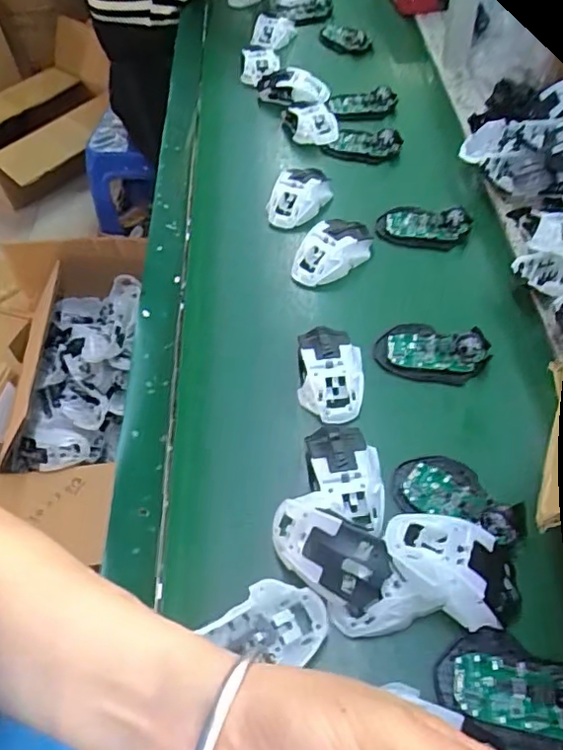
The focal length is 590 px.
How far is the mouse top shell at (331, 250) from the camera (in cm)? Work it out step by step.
Edges: (292, 279), (366, 226)
Actual size ≈ 10.9 cm
Apparent size = √((366 − 292)² + (279 − 226)²) = 91 px
Distance from the camera = focal length × actual size ÷ apparent size = 590 × 10.9 ÷ 91 = 70.7 cm
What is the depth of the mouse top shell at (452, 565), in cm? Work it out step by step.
Edges: (392, 517), (518, 614)
Actual size ≈ 12.5 cm
Apparent size = √((518 − 392)² + (614 − 517)²) = 159 px
Distance from the camera = focal length × actual size ÷ apparent size = 590 × 12.5 ÷ 159 = 46.4 cm
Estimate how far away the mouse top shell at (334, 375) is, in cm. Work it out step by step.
Edges: (330, 328), (330, 425)
Actual size ≈ 9.8 cm
Apparent size = 425 − 328 = 97 px
Distance from the camera = focal length × actual size ÷ apparent size = 590 × 9.8 ÷ 97 = 59.6 cm
